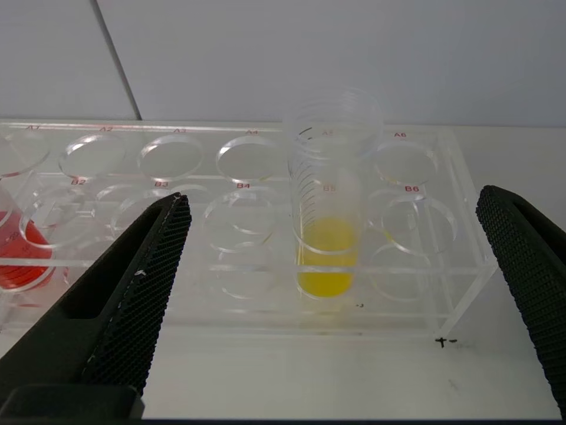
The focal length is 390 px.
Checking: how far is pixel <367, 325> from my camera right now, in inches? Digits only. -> 7.8
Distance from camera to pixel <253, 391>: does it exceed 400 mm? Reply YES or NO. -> NO
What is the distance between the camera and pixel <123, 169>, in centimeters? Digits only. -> 26.0
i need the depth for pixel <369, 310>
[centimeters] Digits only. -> 20.0
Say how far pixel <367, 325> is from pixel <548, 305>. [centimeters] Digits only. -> 12.2
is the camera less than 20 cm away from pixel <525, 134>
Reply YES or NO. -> NO
